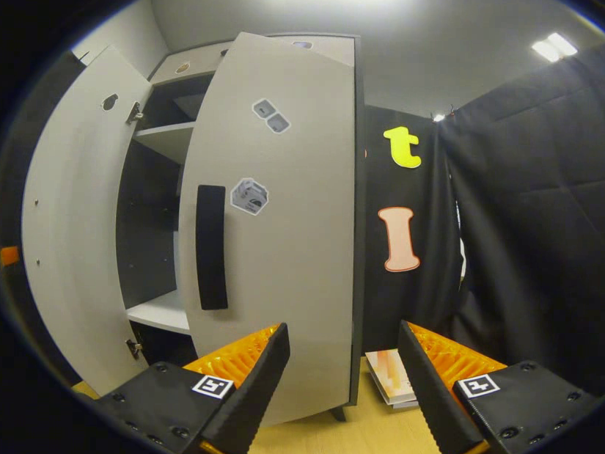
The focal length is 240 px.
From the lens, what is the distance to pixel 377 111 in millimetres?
1045

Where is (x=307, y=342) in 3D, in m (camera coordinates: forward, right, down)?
(0.337, 0.001, 0.211)

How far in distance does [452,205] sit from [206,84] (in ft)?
3.666

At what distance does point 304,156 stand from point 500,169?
0.831m

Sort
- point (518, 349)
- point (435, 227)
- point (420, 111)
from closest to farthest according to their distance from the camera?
point (518, 349) < point (435, 227) < point (420, 111)

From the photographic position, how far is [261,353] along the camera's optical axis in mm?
111

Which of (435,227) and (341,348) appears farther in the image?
(435,227)

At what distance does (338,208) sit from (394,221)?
2.153 ft

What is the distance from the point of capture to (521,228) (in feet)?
1.817

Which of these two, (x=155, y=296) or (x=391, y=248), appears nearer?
(x=155, y=296)

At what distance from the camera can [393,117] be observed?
1.046 meters

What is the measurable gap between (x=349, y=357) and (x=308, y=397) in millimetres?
131

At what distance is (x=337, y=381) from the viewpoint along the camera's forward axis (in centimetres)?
34.8

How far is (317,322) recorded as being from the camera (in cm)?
34.1

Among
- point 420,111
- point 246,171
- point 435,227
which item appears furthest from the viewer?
point 420,111

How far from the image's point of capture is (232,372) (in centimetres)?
8.7

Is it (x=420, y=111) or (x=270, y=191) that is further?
(x=420, y=111)

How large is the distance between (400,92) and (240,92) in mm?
1194

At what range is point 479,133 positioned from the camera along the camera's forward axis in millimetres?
735

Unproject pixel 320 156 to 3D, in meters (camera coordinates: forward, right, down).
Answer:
(0.341, 0.025, -0.121)

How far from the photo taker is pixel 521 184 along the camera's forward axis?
54.6cm

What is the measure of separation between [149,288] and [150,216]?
211 mm

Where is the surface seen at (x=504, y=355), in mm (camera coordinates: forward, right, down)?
(518, 765, 598)
